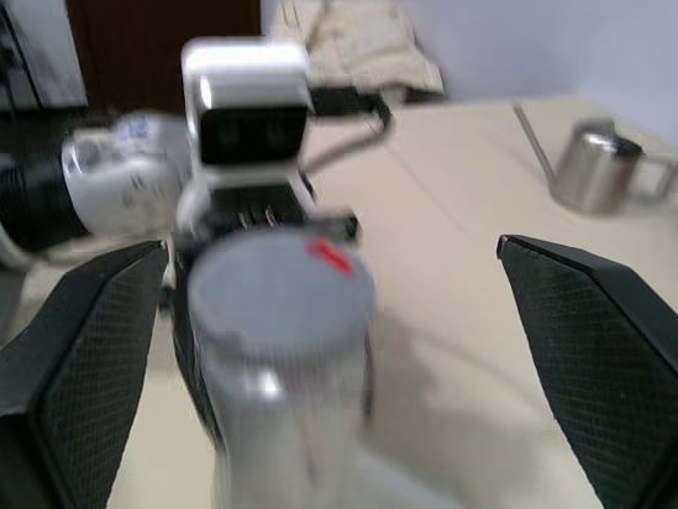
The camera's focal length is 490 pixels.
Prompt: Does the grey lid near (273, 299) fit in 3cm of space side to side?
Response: No.

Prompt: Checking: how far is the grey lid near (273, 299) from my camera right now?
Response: 11.9cm.

